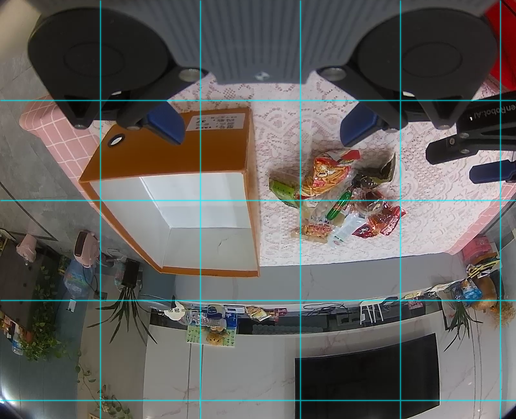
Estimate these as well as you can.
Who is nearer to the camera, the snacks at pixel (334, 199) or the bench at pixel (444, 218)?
snacks
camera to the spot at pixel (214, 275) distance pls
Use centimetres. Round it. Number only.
45
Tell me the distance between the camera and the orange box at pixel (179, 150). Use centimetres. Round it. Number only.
25
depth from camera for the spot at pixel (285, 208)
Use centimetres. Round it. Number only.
47
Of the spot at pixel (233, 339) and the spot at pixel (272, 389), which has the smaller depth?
spot at pixel (272, 389)
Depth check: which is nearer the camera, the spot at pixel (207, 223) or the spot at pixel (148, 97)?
spot at pixel (148, 97)
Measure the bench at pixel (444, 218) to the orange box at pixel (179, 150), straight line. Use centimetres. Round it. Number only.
63
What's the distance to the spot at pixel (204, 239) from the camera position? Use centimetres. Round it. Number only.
50
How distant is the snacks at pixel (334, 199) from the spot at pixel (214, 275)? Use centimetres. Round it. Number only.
27
